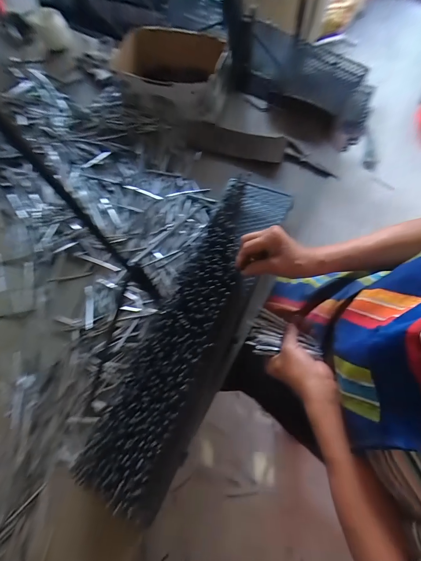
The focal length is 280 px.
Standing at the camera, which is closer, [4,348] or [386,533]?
[386,533]

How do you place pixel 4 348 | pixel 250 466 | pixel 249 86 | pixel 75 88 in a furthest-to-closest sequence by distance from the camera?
pixel 250 466
pixel 75 88
pixel 249 86
pixel 4 348

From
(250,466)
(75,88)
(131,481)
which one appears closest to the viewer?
(131,481)

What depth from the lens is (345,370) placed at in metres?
0.312

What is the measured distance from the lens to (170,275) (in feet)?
1.997

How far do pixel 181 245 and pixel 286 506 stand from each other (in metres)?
0.963

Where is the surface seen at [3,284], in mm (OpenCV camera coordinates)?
(-469, 8, 630)

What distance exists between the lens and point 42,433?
0.512m

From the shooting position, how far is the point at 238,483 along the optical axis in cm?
94.0

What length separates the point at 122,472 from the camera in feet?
1.254

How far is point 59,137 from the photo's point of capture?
77.0 cm

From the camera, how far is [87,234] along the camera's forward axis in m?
0.646

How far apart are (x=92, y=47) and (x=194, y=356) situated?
1.035 metres

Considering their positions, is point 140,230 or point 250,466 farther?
point 250,466

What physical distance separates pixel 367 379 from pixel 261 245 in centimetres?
22.2

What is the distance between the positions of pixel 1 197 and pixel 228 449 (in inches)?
40.72

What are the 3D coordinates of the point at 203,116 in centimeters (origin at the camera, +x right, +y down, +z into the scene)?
(-1.8, -42.8, 72.7)

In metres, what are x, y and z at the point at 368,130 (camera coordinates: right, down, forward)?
(0.723, -0.689, 1.271)

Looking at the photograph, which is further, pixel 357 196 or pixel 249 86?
pixel 357 196

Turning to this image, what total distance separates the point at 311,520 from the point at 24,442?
3.153ft

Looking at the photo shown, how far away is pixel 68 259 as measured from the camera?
633 millimetres

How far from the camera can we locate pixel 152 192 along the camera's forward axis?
0.694m

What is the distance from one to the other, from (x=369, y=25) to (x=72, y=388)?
6.826 feet
